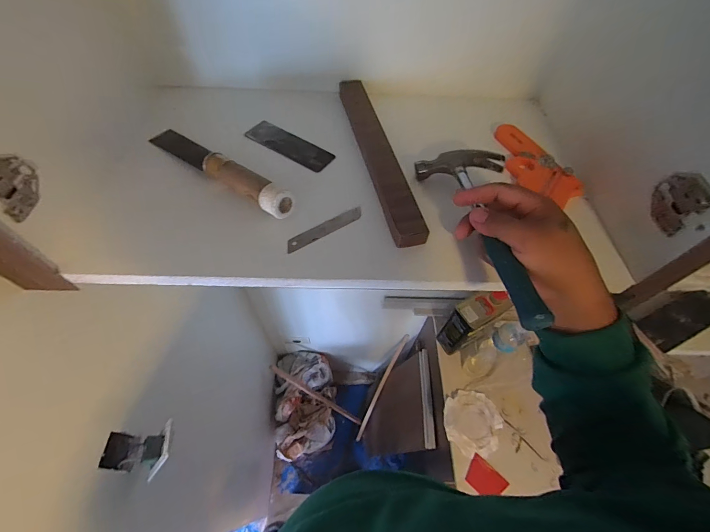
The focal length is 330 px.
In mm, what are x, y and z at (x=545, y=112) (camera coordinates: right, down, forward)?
(292, -237, 507)

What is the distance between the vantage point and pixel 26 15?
33.8cm

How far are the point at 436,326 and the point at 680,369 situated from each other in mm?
767

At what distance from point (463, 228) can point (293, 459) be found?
1529 millimetres

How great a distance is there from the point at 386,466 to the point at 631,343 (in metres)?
1.70

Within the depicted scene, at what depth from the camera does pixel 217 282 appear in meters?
0.35

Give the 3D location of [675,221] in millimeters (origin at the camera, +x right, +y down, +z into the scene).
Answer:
(285, -40, 294)

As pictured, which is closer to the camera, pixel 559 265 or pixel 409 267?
pixel 559 265

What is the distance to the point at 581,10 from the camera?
0.45 meters

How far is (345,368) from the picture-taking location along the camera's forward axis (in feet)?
6.12

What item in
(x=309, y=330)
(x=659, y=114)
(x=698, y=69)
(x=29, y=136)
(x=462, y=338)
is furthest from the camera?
(x=309, y=330)

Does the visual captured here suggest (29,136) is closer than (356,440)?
Yes

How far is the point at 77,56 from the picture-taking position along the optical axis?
1.243 ft

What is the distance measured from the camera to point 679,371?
1.06m

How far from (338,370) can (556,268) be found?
1.72 meters

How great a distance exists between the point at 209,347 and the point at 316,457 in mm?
1078

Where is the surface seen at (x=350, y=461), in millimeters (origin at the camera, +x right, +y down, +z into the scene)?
(-27, 1028, 1734)

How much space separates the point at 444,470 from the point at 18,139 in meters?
1.26

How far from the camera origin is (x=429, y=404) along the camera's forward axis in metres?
1.19

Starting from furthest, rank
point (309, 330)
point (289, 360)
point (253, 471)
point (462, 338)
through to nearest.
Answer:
point (289, 360)
point (309, 330)
point (253, 471)
point (462, 338)

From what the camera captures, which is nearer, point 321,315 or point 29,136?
point 29,136

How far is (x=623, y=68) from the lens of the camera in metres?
0.36

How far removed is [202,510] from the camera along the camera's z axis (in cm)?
81.2
